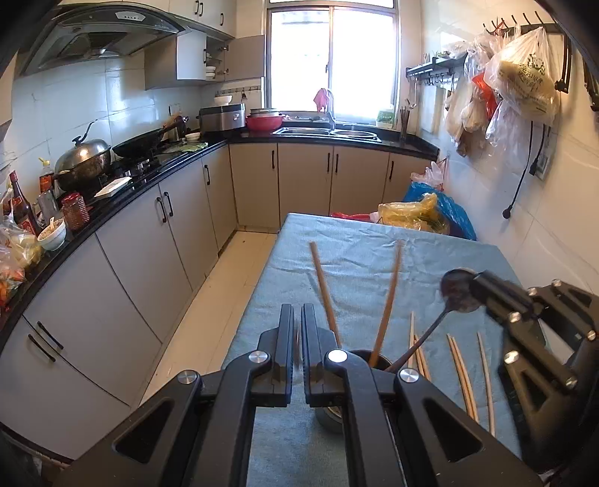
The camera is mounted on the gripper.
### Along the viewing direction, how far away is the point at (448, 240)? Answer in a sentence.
The depth is 22.3 inches.

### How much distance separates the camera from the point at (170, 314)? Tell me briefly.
40.8 inches from the camera.

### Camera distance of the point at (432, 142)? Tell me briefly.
Roughly 51.1 inches from the viewpoint.

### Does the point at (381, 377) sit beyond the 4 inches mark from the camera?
no

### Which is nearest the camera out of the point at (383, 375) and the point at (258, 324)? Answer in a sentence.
The point at (383, 375) is nearer.

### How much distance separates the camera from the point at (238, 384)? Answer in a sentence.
The point at (238, 384) sits about 2.5 inches away.

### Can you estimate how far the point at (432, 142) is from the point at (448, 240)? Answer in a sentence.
It's about 45.7 inches.

